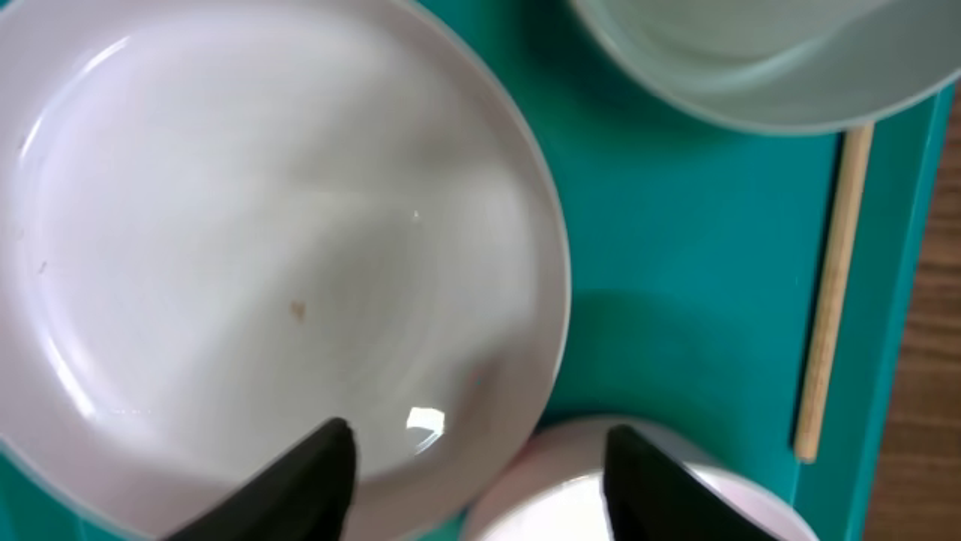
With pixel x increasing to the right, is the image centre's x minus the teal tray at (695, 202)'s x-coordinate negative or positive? Negative
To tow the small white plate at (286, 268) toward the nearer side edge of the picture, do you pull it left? Yes
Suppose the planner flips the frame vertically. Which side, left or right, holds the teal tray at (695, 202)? Right
